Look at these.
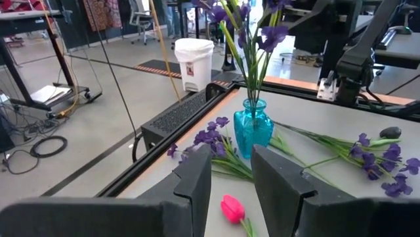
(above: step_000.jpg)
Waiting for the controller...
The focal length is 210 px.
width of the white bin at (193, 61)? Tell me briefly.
Maybe 0.39 m.
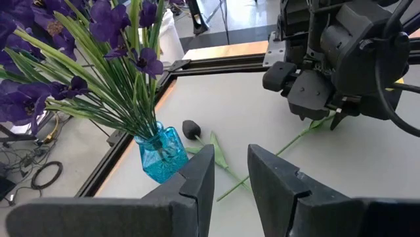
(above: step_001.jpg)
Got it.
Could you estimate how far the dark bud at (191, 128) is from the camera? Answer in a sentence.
Its depth is about 0.44 m.
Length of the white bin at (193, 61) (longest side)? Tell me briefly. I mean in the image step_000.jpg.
Maybe 0.65 m.
